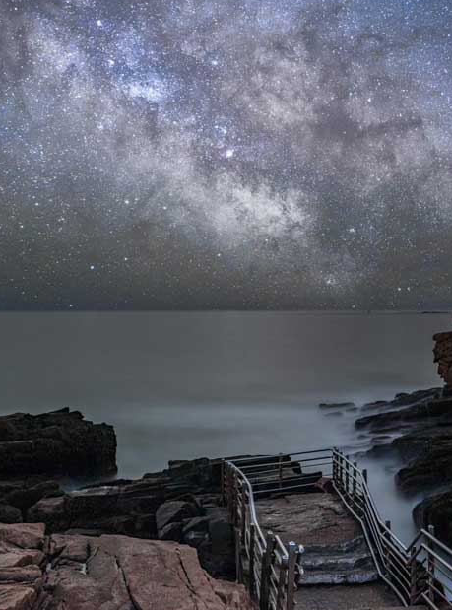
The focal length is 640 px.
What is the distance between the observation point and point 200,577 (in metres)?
7.26

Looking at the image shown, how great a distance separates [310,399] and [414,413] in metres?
21.7

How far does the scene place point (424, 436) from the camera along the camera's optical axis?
34.5 meters

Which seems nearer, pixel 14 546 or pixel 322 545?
pixel 14 546

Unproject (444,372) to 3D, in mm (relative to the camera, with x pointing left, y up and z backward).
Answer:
(-6688, -2062, -19085)

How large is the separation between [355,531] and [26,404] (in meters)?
53.9

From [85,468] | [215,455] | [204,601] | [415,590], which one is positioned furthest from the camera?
[215,455]

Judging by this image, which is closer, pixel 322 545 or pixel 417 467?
pixel 322 545

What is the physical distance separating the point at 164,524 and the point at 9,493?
7022 millimetres

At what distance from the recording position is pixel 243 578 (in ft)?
39.5

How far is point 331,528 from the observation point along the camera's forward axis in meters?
13.8

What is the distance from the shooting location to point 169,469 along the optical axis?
79.9ft

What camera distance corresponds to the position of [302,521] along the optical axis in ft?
47.0

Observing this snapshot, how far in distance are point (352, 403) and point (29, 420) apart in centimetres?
3736

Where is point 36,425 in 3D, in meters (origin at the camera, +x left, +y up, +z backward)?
(9.12, -5.91, -31.29)

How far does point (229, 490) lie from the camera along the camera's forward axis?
15686mm

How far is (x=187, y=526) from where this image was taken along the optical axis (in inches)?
572

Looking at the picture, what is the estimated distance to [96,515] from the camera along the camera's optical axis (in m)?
18.6

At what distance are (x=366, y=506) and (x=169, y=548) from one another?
7195mm

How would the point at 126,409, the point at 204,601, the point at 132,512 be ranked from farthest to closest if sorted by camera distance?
the point at 126,409, the point at 132,512, the point at 204,601

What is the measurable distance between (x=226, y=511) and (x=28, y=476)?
617 inches

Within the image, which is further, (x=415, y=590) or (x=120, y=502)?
(x=120, y=502)

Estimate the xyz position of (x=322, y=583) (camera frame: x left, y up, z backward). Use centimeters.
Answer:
(-179, -522, -1134)
